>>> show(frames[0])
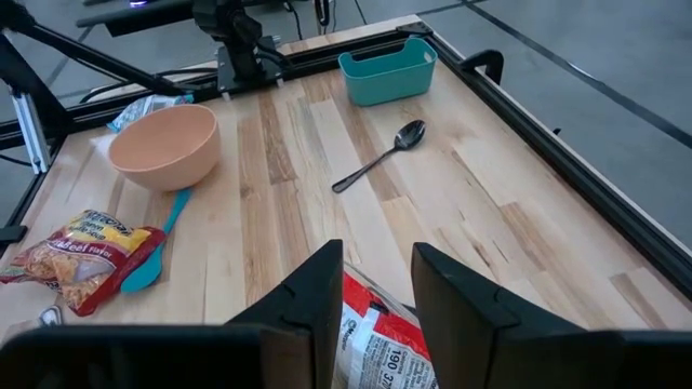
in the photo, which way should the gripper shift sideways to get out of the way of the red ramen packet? right
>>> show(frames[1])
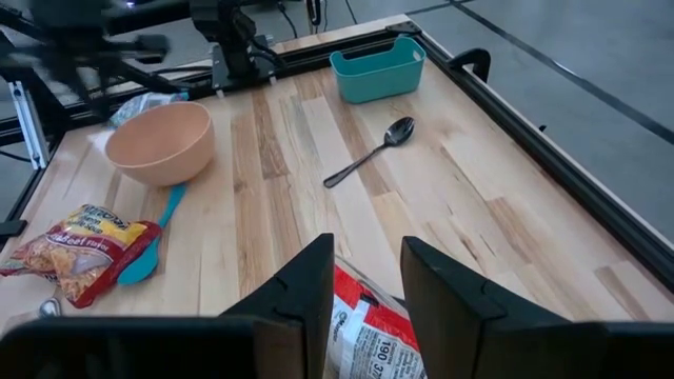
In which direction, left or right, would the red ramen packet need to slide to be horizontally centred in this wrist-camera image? right
